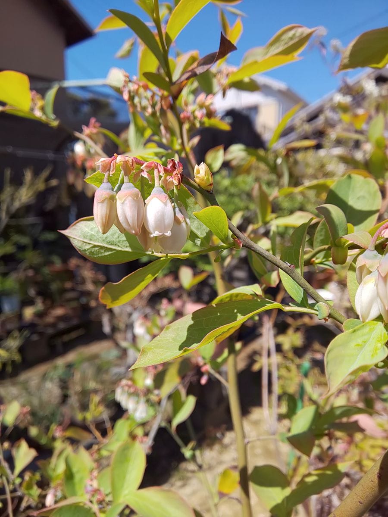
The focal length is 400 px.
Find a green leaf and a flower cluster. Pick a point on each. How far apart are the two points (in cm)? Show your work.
Green leaf: at (199, 330), depth ≈ 13.9 cm
Flower cluster: at (139, 212), depth ≈ 13.5 cm
Gap across the image ≈ 4.5 cm
Depth gap = 13.9 - 13.5 = 0.4 cm
Total distance = √(gap across the image² + depth gap²) = √(4.5² + 0.4²) = 4.5 cm
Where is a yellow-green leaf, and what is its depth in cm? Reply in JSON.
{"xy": [131, 284], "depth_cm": 15.7}
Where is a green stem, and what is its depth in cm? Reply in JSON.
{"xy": [268, 254], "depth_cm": 13.5}
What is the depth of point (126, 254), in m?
0.154
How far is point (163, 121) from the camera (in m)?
0.219
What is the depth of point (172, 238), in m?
0.139
